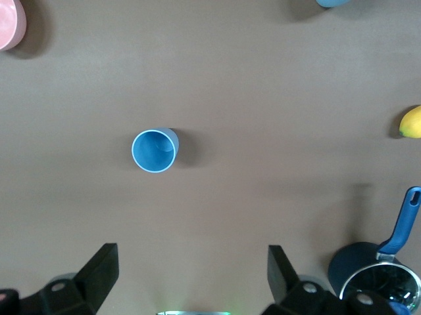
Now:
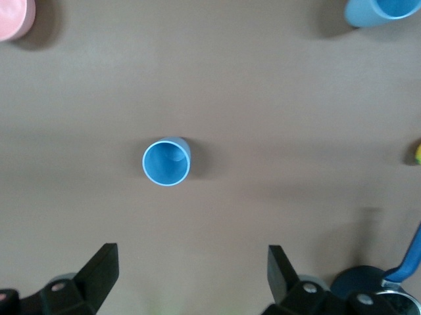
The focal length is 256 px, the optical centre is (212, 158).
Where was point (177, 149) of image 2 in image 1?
[166, 140]
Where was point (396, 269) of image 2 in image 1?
[389, 240]
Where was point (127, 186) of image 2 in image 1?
[124, 179]
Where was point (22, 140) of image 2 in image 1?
[24, 143]
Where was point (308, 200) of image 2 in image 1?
[298, 180]
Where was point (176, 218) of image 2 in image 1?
[172, 207]
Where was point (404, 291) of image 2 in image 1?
[399, 262]
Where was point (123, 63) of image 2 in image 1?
[110, 62]
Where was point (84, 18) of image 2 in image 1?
[71, 24]
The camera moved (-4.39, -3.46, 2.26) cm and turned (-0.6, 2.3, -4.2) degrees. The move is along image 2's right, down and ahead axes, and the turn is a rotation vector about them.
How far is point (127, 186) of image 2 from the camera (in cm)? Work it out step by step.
Match in image 1: (124, 179)
Lens distortion: small
With the camera's turn undone = (124, 179) rotated by (0.6, -2.3, 4.2) degrees = (111, 170)
Shift in x = 111 - 127 = -16 px
Pixels from centre = 111 - 212 = -101 px
Depth = (focal length * move right - pixels from centre * move ahead) / shift = (256 * (-4.39) - (-101) * 2.26) / (-16) = (-1123.84 - (-228.26)) / (-16) = -895.58 / (-16) = 56.0 cm
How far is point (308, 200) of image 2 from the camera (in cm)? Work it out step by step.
Match in image 1: (298, 180)
Lens distortion: small
With the camera's turn undone = (298, 180) rotated by (0.6, -2.3, 4.2) degrees = (285, 183)
Shift in x = 285 - 308 = -23 px
Pixels from centre = 285 - 212 = 73 px
Depth = (focal length * move right - pixels from centre * move ahead) / shift = (256 * (-4.39) - 73 * 2.26) / (-23) = (-1123.84 - 164.98) / (-23) = -1288.82 / (-23) = 56.0 cm
